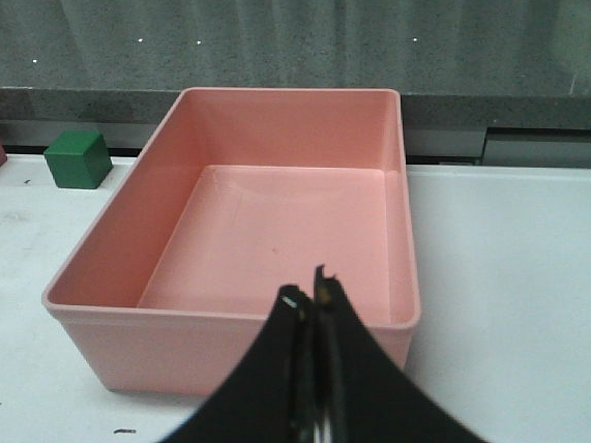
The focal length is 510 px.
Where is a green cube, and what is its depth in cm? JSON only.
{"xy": [79, 157], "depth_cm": 57.3}
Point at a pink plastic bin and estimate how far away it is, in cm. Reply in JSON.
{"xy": [256, 186], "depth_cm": 58.1}
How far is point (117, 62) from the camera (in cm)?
65.2
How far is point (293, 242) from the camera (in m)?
0.51
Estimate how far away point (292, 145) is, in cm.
59.2
